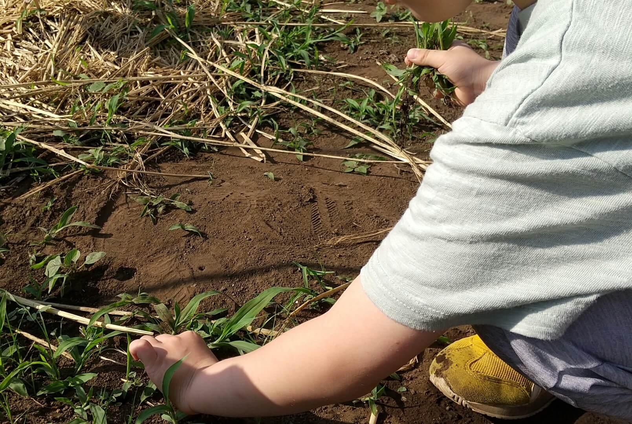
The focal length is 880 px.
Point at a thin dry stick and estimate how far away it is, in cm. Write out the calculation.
Location: (258, 147)
Opposite edges: (140, 132), (400, 162)
Size in pixels = sqrt((400 - 140)^2 + (162 - 132)^2) = 262 px
True size: about 34.0 cm
Distance from the camera = focal length * true size / size in pixels = 880 * 34.0 / 262 = 114.2 cm
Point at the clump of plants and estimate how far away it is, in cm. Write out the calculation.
Location: (424, 72)
Opposite edges: (400, 133), (447, 19)
Size in pixels = sqrt((447 - 400)^2 + (133 - 19)^2) = 123 px
True size: about 15.1 cm
Distance from the camera = focal length * true size / size in pixels = 880 * 15.1 / 123 = 108.0 cm
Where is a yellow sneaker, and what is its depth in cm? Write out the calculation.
Location: (485, 382)
Opposite edges: (435, 357), (542, 409)
Size in pixels = sqrt((542 - 435)^2 + (409 - 357)^2) = 119 px
True size: about 12.0 cm
Distance from the camera = focal length * true size / size in pixels = 880 * 12.0 / 119 = 88.7 cm
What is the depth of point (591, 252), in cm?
67.1
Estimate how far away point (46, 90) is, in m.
1.205
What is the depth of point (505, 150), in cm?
64.8
